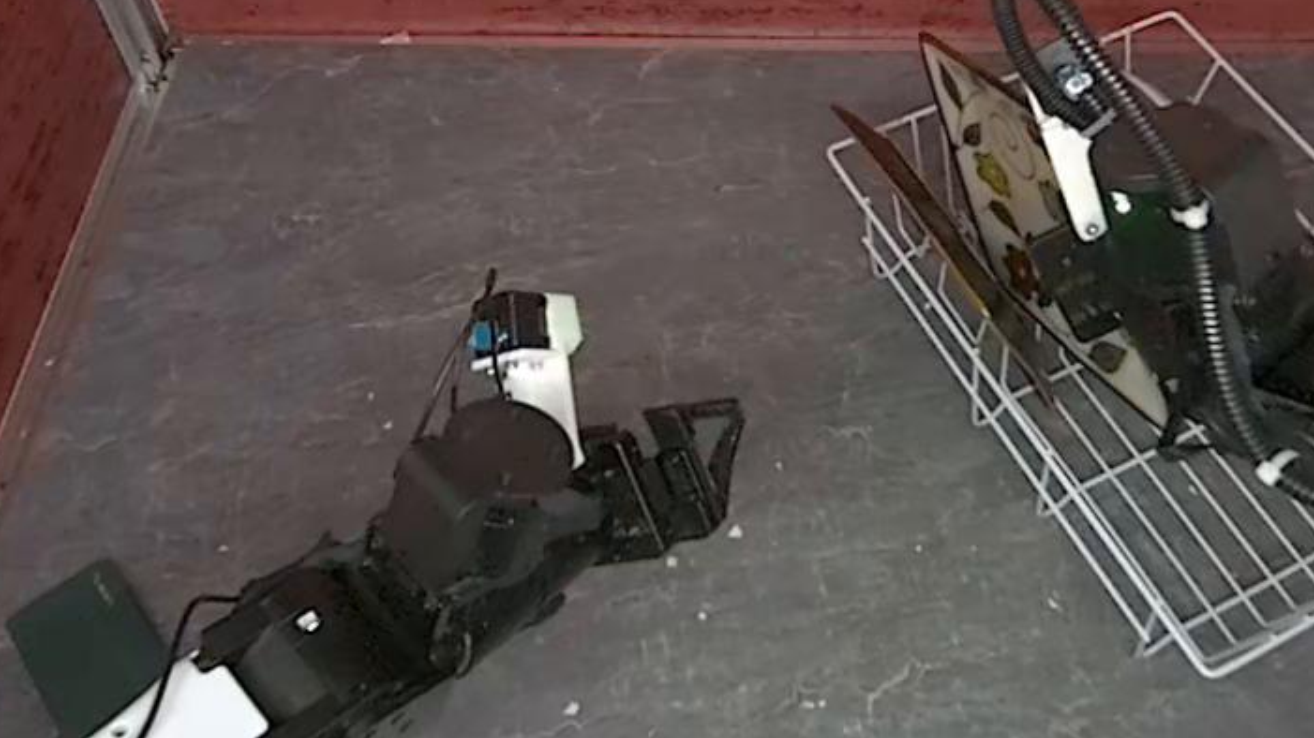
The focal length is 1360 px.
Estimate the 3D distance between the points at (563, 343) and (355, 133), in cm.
56.3
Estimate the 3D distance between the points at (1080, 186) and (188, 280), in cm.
73.9
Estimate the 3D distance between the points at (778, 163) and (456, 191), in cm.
27.5
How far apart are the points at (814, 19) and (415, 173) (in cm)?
39.0
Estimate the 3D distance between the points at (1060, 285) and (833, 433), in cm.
37.4
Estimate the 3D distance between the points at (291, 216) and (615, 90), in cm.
29.8
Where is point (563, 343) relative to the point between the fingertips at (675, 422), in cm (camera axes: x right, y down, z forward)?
-5.4, -5.4, -7.7
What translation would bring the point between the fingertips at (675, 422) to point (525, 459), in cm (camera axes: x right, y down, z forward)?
-5.5, -2.0, -19.7
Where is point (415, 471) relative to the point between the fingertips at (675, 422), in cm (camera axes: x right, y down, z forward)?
-9.7, -1.9, -21.5
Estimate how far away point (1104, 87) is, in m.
0.483
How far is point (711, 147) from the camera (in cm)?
118.1
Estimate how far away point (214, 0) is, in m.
1.257
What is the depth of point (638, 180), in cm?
115.2
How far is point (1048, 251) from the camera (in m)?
0.647
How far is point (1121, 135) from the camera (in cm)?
54.8
